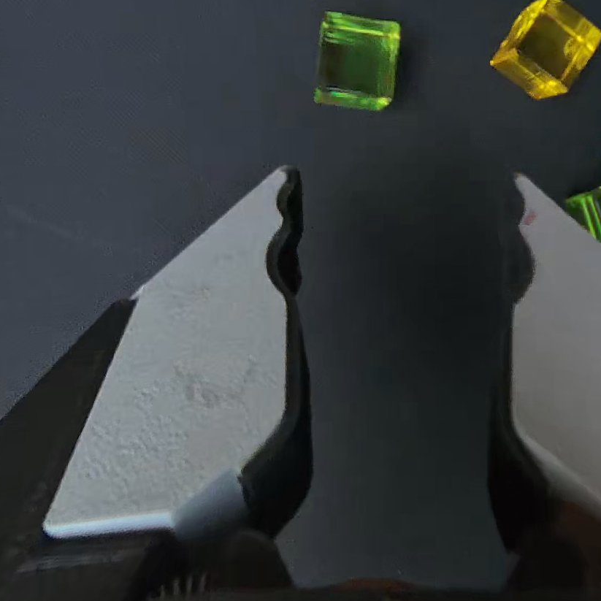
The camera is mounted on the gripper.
Query: So how much further back is the point at 468,410 than the point at 288,439, then in centimeters? Round it. Don't use digits.
Result: Fourteen centimetres
Query: How far does the camera sit from the point at 158,475 in centimeters? Round it. Don't use digits.
Result: Seven centimetres
Query: Which is further off, the point at 318,396 or the point at 237,251?
Result: The point at 318,396
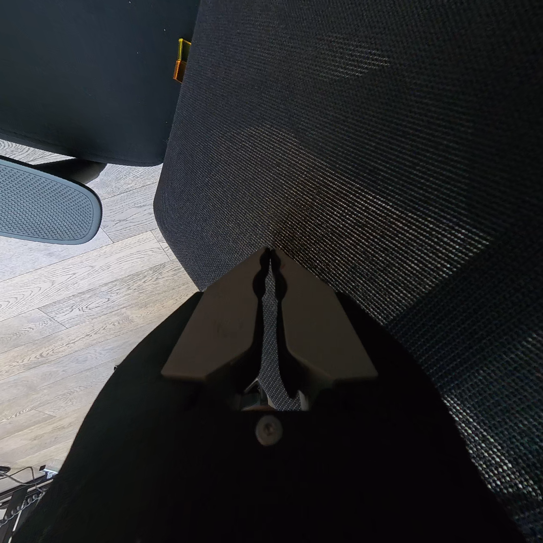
Query: So how much further back is the point at 46,146 than the point at 348,317, then in centimeters? Round it. Don't use digits.
Result: Twenty-six centimetres
Query: How far does the camera sit from the point at 209,219 in centimeters? Round it. Don't use digits.
Result: Twenty centimetres
Query: Which is further off, the point at 54,320 or the point at 502,158?
Result: The point at 54,320
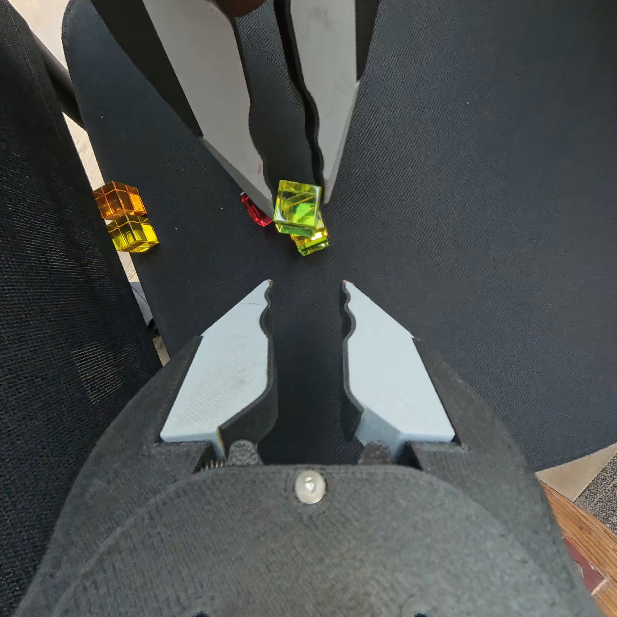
Query: So how much further back is the point at 327,327 than the point at 471,596, then in centimeters? Round it. Don't use digits.
Result: Eighteen centimetres
Query: How far does the camera sit from the point at 223,393 in centimeters? Round it. Don't use digits.
Result: Seven centimetres
Query: Which is further off, the point at 203,371 or the point at 447,86?
Result: The point at 447,86
